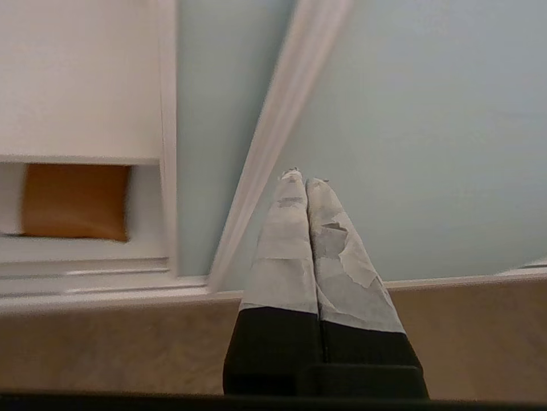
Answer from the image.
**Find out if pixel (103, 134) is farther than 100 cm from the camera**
no

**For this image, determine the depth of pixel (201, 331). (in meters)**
0.945 m

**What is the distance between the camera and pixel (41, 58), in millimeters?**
525 mm

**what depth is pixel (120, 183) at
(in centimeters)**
89.6 cm

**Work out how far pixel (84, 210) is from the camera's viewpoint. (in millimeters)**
808 mm

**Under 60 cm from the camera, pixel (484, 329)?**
no

